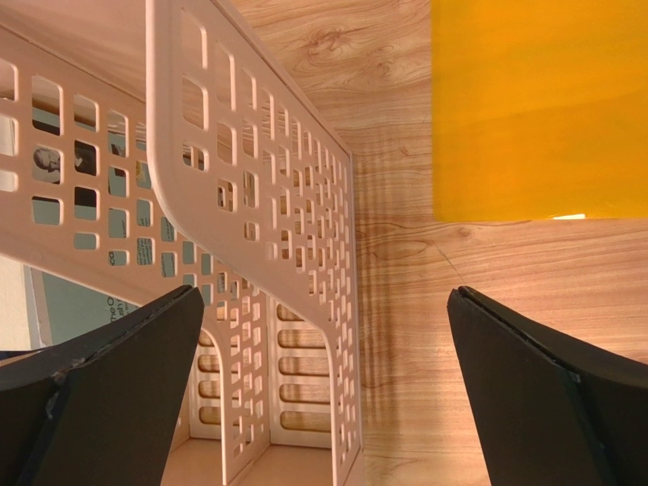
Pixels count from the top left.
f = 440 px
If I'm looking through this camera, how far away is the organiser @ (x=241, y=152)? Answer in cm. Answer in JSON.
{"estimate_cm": 17}
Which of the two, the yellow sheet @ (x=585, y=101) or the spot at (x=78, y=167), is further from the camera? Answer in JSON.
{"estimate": "yellow sheet @ (x=585, y=101)"}
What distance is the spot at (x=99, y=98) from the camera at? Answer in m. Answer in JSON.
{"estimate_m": 0.20}
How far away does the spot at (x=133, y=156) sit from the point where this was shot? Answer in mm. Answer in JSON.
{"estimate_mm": 225}
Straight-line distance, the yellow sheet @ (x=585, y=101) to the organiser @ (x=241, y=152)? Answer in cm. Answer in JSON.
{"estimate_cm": 30}
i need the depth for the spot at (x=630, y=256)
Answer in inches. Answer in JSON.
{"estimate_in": 13}
